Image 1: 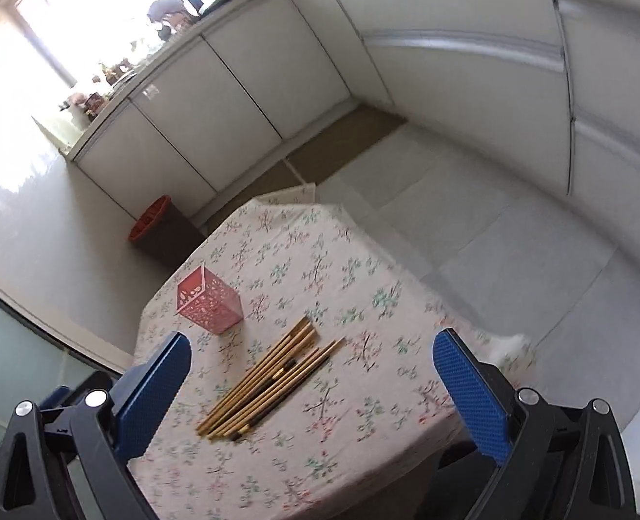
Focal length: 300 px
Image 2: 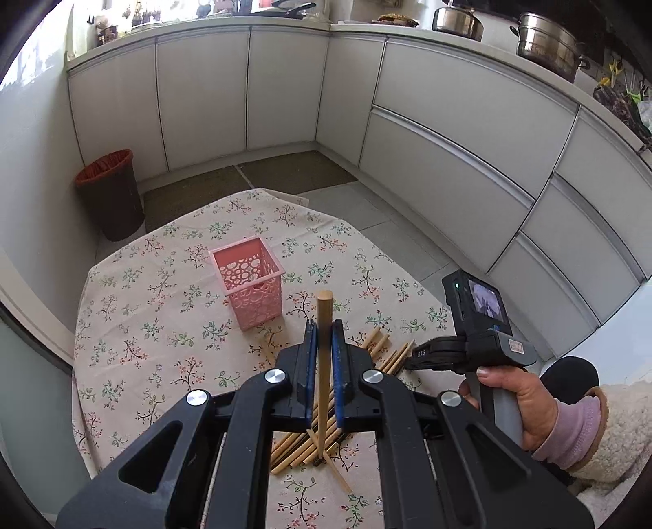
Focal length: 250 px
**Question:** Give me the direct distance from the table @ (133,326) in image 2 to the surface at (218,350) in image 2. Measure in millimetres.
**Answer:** 159 millimeters.

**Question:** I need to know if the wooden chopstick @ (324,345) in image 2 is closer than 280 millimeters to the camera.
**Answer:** Yes.

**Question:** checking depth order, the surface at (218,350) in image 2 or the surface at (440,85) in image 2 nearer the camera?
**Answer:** The surface at (218,350) in image 2.

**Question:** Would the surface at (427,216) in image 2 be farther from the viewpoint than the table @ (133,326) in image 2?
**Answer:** Yes.

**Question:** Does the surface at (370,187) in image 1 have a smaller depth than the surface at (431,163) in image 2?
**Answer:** No.

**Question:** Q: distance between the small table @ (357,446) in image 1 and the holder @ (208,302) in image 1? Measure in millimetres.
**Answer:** 323 millimeters.

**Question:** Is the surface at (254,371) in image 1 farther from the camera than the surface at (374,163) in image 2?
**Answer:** No.

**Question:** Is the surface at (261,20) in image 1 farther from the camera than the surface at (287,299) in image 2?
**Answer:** Yes.

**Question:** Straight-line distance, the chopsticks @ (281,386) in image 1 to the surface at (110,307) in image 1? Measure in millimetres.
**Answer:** 795 millimeters.

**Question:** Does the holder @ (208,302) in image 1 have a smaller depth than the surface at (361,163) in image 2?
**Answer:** Yes.

